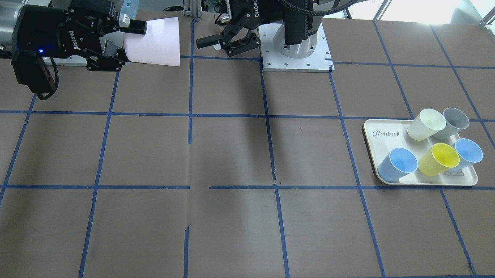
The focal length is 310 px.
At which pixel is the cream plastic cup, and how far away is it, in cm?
(429, 121), 93.8 cm
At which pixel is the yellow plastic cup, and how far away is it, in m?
(442, 157), 0.880 m
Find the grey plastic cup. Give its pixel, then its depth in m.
(455, 121), 0.937 m
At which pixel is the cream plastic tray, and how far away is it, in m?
(382, 136), 0.959 m
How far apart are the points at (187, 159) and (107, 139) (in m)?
0.24
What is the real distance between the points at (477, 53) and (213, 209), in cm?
115.1
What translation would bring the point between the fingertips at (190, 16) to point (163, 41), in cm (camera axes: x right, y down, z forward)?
-4.1, 4.2, -1.2
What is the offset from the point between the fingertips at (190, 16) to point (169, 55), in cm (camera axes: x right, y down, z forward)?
-3.3, 6.0, 0.0
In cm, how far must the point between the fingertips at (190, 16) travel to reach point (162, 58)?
7.8
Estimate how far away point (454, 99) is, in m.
1.05
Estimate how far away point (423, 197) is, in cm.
86.8
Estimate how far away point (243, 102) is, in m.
1.00
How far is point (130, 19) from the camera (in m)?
0.47
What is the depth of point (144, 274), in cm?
74.0
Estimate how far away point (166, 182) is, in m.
0.86
